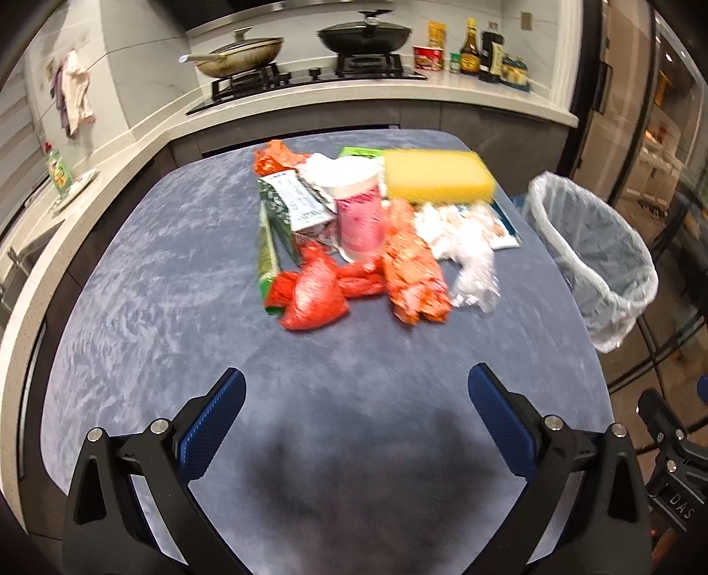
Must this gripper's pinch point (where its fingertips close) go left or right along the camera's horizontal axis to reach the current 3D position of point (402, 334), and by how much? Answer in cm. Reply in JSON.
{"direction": "right", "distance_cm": 3.8}

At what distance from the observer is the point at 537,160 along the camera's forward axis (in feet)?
2.406

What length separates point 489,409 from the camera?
0.298 feet

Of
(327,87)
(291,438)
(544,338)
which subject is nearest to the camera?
(291,438)

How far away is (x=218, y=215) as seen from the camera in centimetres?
34.4

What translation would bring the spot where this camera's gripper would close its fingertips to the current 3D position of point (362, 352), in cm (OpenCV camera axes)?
(0.6, 1.5, 7.6)

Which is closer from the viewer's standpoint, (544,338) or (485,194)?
(544,338)

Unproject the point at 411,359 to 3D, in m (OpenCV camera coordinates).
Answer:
(0.043, 0.055, 0.199)

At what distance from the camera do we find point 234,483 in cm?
14.5

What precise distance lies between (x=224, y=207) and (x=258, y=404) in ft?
0.955

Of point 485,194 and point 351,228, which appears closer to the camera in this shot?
point 351,228

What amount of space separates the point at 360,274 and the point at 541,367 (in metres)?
0.174

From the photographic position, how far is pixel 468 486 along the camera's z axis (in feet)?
0.443

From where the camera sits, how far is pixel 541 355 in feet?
0.612

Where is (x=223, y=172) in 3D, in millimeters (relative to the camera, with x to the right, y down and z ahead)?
(-247, -217, 437)

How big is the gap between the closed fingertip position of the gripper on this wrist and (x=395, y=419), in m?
0.076

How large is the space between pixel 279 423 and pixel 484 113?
0.874 meters

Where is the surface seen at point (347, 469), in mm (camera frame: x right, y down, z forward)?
(-5, 122, 152)

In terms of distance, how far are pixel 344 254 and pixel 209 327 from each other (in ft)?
0.493

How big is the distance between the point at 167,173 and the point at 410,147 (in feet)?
2.244

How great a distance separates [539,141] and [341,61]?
28.03 inches

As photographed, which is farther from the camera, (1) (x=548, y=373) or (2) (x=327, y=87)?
(2) (x=327, y=87)

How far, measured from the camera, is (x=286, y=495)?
0.463 feet

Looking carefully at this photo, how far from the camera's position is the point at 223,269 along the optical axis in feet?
0.905

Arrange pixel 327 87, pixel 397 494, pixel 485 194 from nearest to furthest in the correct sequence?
pixel 397 494 → pixel 485 194 → pixel 327 87

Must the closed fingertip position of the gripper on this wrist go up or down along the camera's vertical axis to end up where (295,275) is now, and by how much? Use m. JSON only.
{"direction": "up", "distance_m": 0.044}

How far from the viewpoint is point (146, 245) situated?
329 mm
